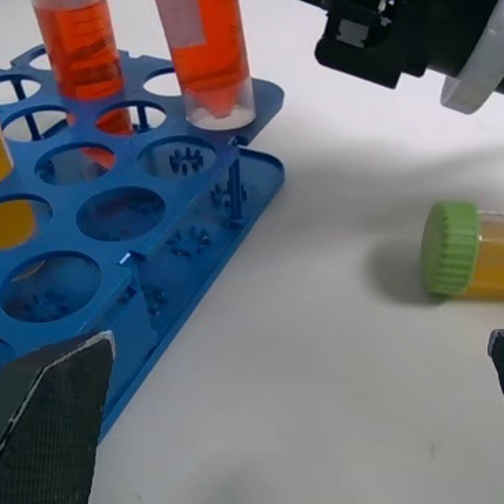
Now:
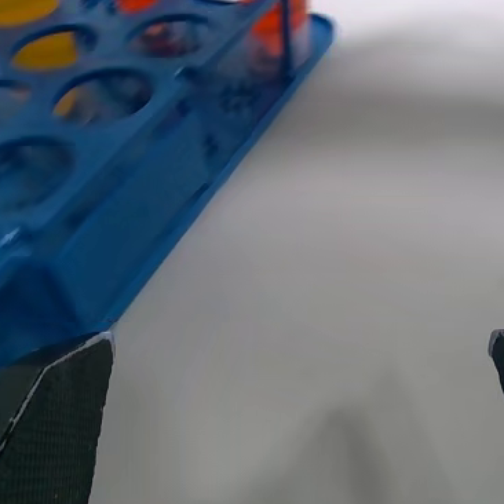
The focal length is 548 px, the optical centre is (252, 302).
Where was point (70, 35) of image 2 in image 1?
[25, 202]
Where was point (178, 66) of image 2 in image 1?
[127, 250]
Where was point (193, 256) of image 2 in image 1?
[143, 425]
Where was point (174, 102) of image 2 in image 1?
[123, 289]
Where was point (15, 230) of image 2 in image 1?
out of view
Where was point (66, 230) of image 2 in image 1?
hidden
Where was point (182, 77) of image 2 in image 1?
[132, 260]
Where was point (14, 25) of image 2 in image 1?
out of view
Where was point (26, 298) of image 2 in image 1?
out of view
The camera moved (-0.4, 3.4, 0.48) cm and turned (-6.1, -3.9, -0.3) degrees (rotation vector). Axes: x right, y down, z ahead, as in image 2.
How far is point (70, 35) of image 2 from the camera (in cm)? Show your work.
Match in image 1: (25, 202)
Lens distortion: small
Without the rotation = (25, 202) rotated by (6.1, 3.9, 0.3) degrees = (63, 143)
Parallax in y = 143 - 35 = 108 px
Pixels from centre = 143 - 302 = -159 px
Depth = (focal length * move down - pixels from centre * move ahead) / parallax = (548 * 3.4 - (-159) * 0.48) / 108 = (1863.2 - (-76.32)) / 108 = 1939.52 / 108 = 18.0 cm
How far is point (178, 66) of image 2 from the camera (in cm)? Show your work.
Match in image 1: (127, 250)
Lens distortion: small
Without the rotation = (127, 250) rotated by (6.1, 3.9, 0.3) degrees = (164, 191)
Parallax in y = 191 - 66 = 125 px
Pixels from centre = 191 - 302 = -111 px
Depth = (focal length * move down - pixels from centre * move ahead) / parallax = (548 * 3.4 - (-111) * 0.48) / 125 = (1863.2 - (-53.28)) / 125 = 1916.48 / 125 = 15.3 cm
